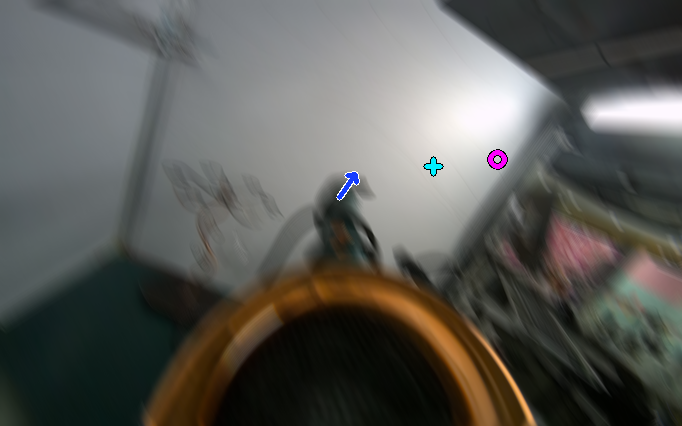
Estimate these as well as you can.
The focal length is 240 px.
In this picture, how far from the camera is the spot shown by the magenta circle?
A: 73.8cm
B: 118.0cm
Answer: A
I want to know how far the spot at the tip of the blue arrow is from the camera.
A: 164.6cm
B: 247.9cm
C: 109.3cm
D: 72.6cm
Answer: D
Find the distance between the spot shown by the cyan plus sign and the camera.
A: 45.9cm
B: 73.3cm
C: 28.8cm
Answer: B
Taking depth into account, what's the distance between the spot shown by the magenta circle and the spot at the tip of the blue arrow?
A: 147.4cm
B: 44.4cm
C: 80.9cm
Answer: B
